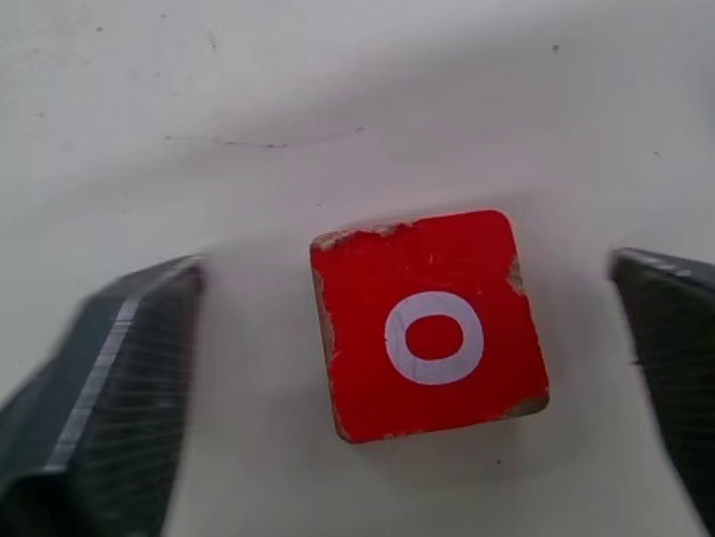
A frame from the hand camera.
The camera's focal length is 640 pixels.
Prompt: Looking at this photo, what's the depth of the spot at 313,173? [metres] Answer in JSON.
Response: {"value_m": 0.112}

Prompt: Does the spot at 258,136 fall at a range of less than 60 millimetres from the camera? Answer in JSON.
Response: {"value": false}

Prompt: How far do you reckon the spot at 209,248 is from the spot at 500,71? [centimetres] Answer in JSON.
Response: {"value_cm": 6.1}

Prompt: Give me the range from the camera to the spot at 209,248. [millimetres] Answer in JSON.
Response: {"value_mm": 108}

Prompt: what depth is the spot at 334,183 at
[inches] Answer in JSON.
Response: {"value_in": 4.4}

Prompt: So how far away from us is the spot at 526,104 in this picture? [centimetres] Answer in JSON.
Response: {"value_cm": 11.5}

